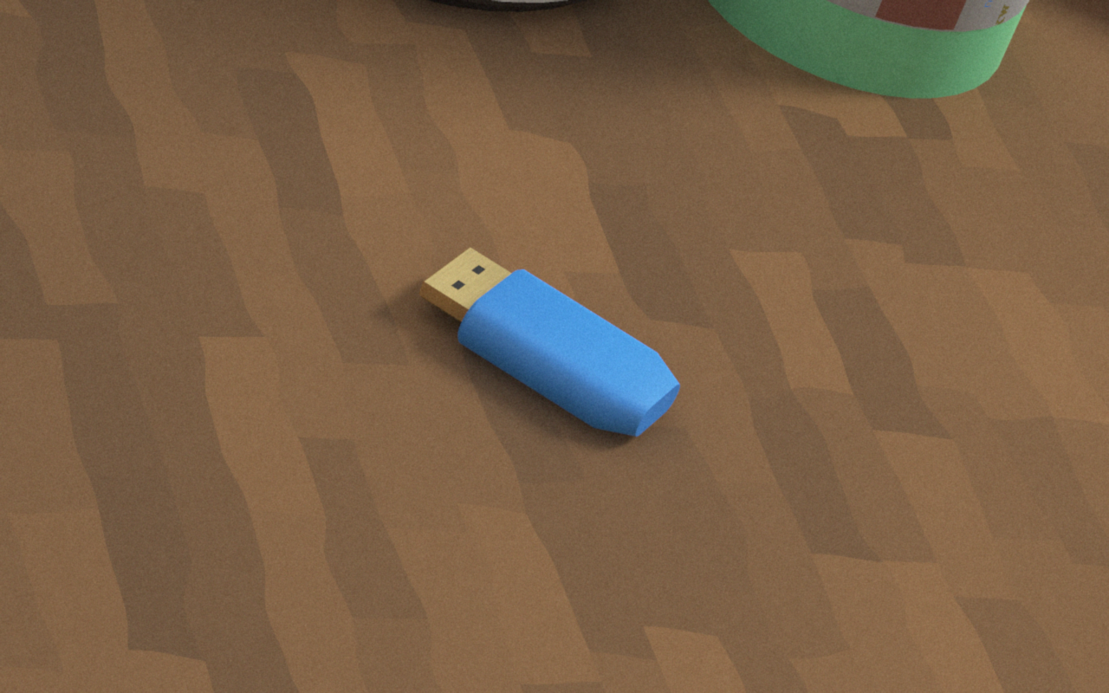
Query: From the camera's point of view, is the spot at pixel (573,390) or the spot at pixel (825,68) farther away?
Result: The spot at pixel (825,68), by depth.
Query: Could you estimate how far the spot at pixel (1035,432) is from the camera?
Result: The spot at pixel (1035,432) sits about 0.627 metres away.
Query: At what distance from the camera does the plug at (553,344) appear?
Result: About 0.592 metres from the camera.
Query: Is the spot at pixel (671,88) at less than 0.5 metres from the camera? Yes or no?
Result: no
